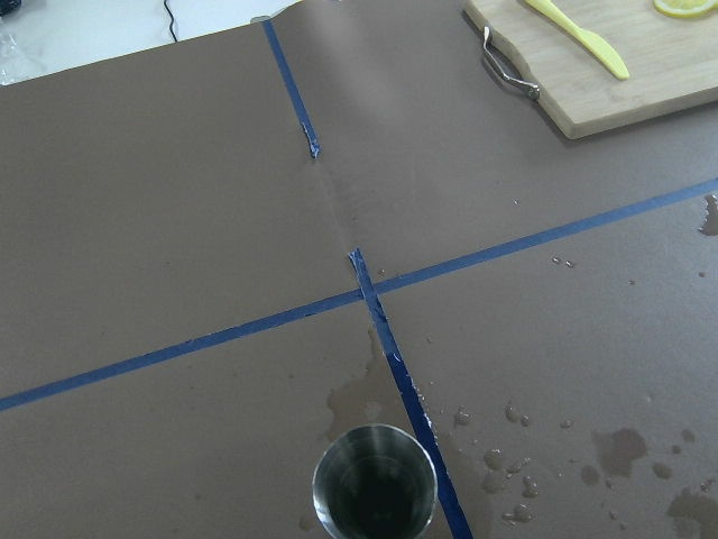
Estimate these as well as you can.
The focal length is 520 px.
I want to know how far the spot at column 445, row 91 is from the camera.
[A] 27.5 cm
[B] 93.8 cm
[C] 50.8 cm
[C] 50.8 cm
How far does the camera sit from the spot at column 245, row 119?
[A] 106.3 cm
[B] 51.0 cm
[B] 51.0 cm
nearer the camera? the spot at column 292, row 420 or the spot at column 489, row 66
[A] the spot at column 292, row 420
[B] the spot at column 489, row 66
[A] the spot at column 292, row 420
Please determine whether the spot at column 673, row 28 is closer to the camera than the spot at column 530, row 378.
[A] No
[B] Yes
[A] No
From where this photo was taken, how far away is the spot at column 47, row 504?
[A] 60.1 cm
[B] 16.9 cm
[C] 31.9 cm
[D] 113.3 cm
[C] 31.9 cm
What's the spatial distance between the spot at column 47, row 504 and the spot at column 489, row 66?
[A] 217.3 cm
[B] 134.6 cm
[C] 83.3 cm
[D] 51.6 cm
[D] 51.6 cm
